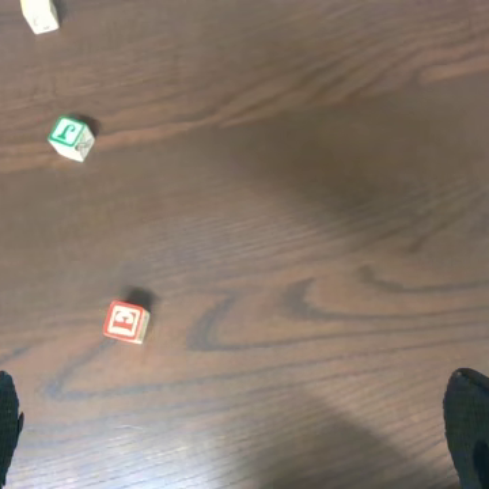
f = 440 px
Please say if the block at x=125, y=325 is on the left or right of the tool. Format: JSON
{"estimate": "left"}
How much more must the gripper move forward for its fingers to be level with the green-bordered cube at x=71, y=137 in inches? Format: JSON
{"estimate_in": 14.5}
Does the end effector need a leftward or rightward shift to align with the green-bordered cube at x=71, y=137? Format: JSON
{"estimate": "left"}
